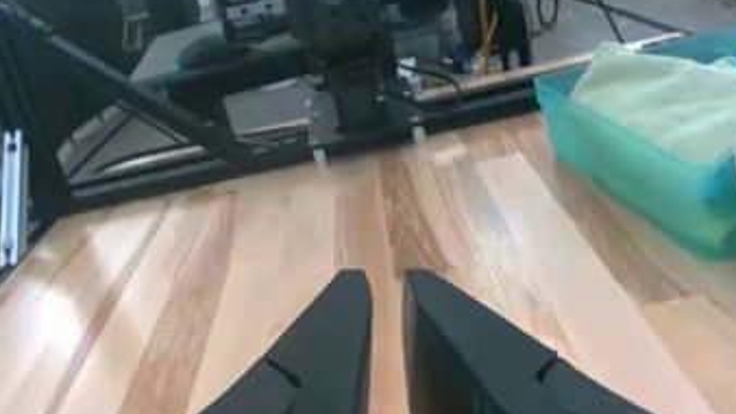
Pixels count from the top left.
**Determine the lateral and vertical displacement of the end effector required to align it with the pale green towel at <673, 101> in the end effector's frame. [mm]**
Right: 229 mm and down: 63 mm

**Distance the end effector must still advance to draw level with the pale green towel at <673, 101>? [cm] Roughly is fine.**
37 cm

